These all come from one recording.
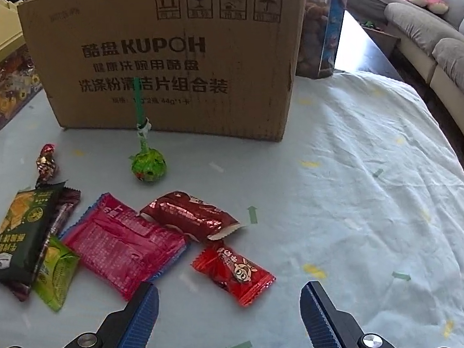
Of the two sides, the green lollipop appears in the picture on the left.
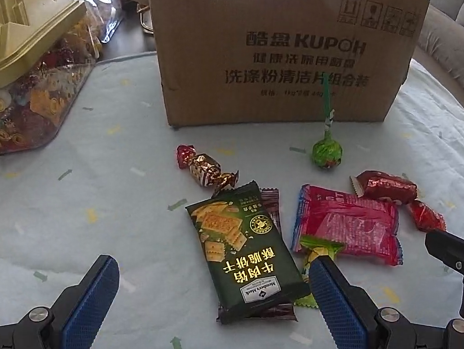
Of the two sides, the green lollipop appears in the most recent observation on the right.
